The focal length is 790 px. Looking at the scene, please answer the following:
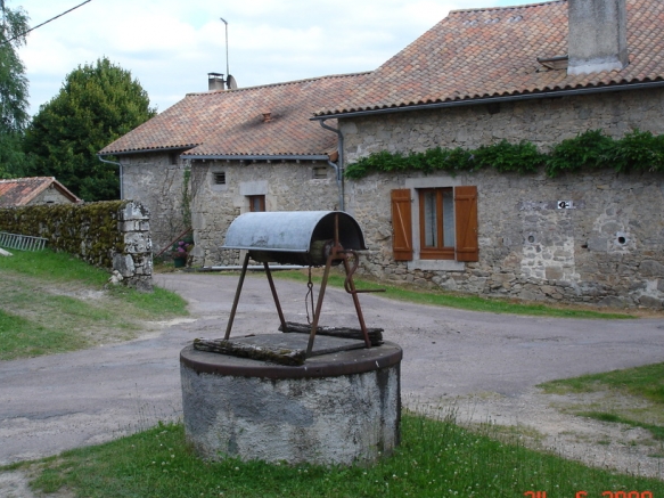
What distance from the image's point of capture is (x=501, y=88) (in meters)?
16.1

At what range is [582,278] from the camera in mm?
15790

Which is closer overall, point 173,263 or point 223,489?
point 223,489

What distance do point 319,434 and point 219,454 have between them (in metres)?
0.76

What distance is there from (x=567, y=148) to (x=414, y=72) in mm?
4797

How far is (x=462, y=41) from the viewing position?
19432 millimetres

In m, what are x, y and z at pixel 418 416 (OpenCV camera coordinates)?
(0.74, 1.43, 6.77)

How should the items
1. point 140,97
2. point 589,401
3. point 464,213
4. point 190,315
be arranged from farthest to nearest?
point 140,97
point 464,213
point 190,315
point 589,401

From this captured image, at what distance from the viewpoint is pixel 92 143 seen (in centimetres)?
3867

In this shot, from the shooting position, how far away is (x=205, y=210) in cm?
2281

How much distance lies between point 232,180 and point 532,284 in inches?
372

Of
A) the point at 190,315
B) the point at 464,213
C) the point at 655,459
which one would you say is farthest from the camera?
the point at 464,213

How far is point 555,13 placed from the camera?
1906 centimetres

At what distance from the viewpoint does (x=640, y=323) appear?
1368 cm

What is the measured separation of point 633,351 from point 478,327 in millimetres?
2885

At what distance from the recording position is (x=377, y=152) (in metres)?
18.2

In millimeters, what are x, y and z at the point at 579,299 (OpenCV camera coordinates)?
(4951, 1004, 15900)

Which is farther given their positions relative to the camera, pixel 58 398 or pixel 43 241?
pixel 43 241

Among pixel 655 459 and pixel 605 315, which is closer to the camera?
pixel 655 459

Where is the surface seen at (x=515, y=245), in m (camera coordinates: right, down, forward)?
(3.83, -0.07, 16.55)

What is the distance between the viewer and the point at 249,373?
5.35 metres

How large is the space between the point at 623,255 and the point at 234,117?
13.9 m

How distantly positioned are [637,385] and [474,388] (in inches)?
66.0
